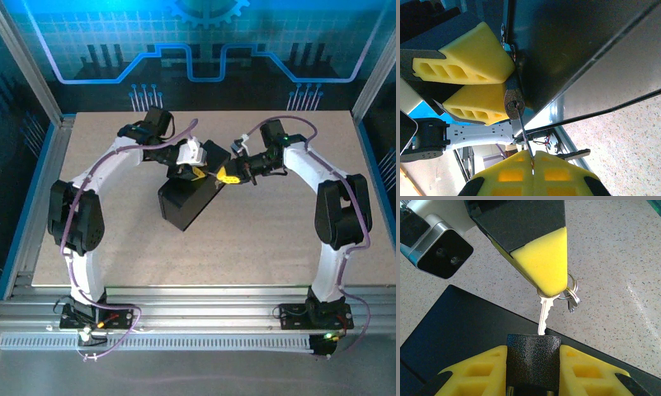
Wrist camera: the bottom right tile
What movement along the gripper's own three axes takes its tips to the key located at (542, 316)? My fingers reach the key located at (542, 316) once I move 0.006 m to the right, 0.017 m up and 0.017 m forward.
